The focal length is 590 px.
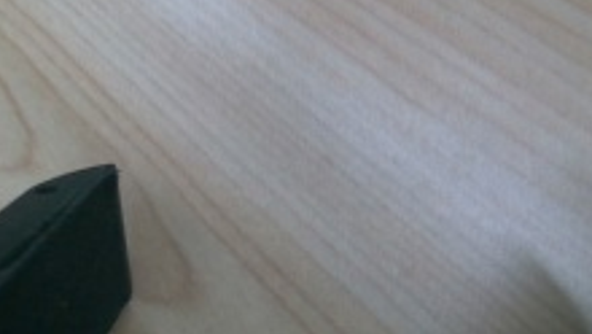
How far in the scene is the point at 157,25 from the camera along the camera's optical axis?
11.8 cm

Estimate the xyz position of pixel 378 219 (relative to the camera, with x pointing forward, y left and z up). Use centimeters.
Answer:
(10.9, -1.5, -1.0)

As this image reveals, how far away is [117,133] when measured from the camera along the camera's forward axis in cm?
11.0

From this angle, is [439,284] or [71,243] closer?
[71,243]

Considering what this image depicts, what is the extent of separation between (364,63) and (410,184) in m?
0.03

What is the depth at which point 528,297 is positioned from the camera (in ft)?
0.35

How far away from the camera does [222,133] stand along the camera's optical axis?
112 millimetres

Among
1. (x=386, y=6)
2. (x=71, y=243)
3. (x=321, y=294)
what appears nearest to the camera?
(x=71, y=243)

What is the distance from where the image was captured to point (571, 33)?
127 mm

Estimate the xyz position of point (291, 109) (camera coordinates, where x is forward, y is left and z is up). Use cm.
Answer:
(11.4, 0.1, 1.1)

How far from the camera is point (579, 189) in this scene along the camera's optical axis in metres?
0.11

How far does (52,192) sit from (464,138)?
76mm

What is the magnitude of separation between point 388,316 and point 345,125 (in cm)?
3.7

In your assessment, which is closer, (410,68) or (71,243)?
(71,243)

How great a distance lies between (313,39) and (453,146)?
0.04 metres

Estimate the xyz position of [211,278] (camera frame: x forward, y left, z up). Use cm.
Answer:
(10.3, 1.4, -1.9)

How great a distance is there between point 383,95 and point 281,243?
0.04 metres

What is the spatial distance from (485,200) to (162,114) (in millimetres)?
64

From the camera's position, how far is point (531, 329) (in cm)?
10.4

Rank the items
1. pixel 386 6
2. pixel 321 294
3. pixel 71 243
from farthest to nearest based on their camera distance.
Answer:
pixel 386 6 → pixel 321 294 → pixel 71 243

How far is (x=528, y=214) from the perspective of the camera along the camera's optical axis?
4.38 inches

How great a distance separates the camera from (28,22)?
116 mm

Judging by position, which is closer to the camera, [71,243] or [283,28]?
[71,243]
